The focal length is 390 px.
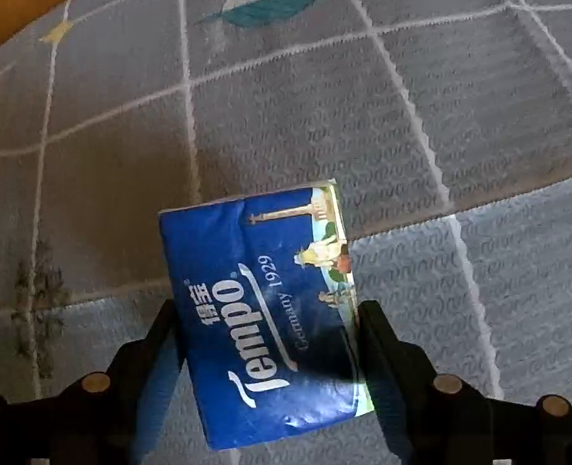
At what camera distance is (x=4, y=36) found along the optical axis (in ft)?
0.921

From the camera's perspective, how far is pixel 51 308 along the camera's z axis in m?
0.169

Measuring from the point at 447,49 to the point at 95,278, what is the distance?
0.210 meters

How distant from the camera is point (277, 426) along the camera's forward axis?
100mm

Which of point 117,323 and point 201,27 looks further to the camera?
point 201,27

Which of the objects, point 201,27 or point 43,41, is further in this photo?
point 43,41

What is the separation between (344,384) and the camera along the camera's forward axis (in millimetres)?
102

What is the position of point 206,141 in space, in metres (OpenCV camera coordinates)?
(-0.039, -0.044, 0.181)

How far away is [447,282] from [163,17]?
226 millimetres

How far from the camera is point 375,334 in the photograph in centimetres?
9.6

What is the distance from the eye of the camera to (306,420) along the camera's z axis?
101 mm

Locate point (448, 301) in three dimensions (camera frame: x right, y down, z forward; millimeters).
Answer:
(63, 27, 139)

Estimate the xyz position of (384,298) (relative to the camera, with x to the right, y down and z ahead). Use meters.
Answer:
(0.038, 0.026, 0.144)

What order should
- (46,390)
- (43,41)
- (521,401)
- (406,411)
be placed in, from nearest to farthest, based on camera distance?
(406,411) → (521,401) → (46,390) → (43,41)

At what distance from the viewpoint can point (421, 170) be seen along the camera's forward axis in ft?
0.513

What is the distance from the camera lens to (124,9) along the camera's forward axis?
0.228 meters

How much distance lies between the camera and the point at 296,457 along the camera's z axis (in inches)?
5.17

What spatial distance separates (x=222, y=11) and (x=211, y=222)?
0.170m

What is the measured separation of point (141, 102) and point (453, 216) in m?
0.170

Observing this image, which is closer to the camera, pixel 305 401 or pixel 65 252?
pixel 305 401

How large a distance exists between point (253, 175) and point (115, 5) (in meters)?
0.192

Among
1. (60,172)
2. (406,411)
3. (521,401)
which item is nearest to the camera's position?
(406,411)

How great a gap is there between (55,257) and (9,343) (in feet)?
0.190
